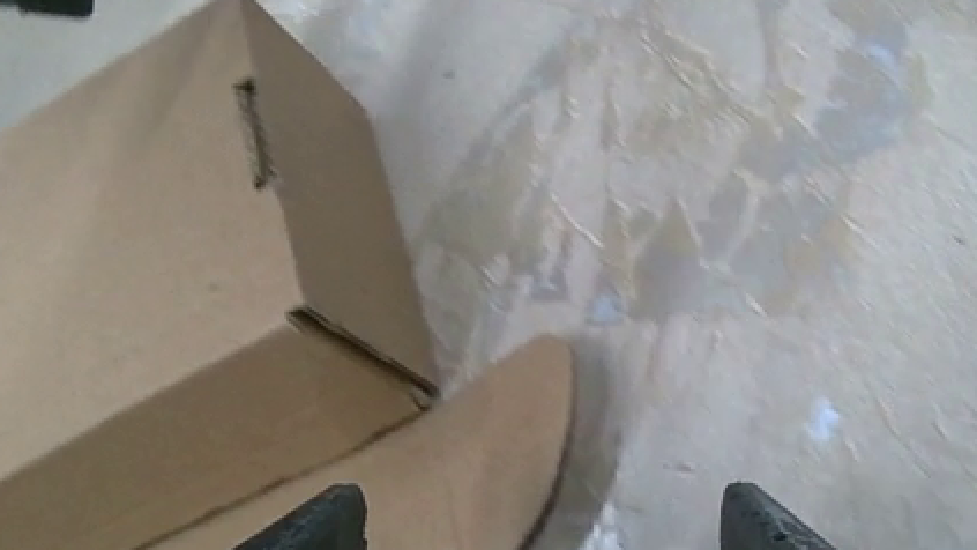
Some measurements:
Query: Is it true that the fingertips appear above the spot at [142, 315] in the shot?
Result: No.
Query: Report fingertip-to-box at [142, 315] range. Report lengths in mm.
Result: Distance from the claw tips to the box at [142, 315] is estimated at 90 mm.
